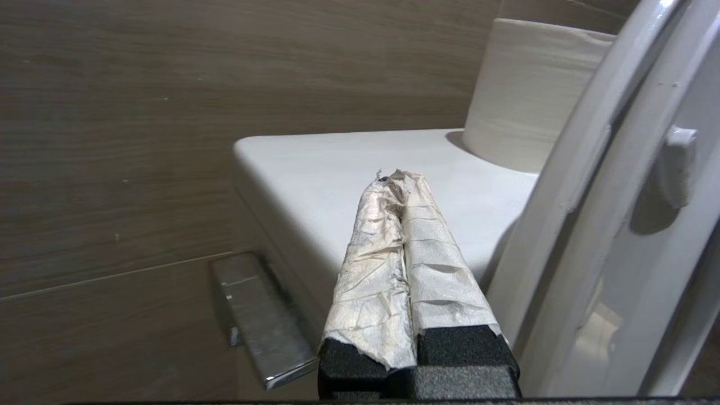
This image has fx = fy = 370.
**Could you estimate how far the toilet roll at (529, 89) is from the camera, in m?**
0.277 m

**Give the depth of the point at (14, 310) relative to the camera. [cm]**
32.8 cm

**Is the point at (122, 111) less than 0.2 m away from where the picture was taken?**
no

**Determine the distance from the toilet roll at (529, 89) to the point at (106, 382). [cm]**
55.4 cm

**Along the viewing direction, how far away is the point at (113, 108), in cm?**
29.3 cm

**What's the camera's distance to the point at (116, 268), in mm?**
367 mm

